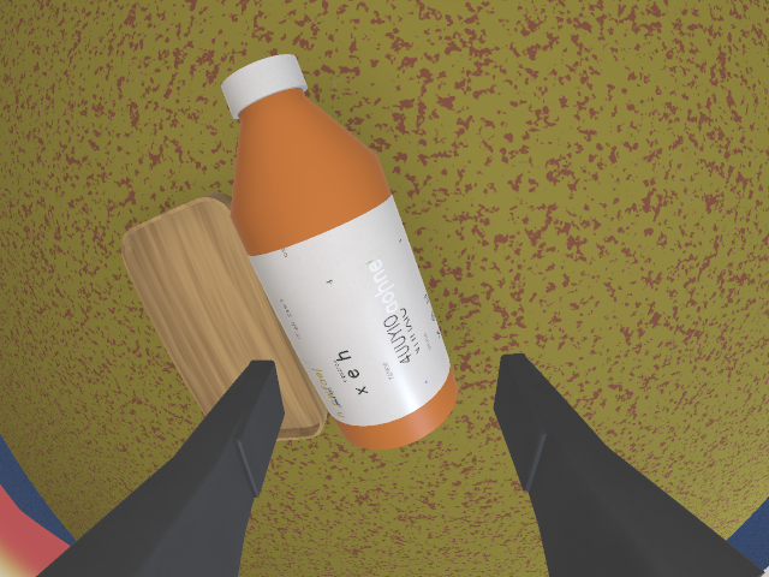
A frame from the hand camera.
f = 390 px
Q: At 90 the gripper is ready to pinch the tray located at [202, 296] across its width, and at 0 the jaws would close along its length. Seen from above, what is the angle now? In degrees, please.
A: 75
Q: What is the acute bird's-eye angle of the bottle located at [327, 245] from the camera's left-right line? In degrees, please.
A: 70
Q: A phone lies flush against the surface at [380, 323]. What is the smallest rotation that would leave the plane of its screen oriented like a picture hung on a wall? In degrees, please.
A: 58
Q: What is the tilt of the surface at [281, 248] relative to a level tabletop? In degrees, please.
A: 8
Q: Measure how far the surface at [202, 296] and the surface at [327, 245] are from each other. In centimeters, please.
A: 11.7
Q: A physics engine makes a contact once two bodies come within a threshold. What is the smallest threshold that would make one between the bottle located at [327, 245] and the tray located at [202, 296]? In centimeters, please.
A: 1.9
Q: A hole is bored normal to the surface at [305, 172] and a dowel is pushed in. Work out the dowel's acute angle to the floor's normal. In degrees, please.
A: 37
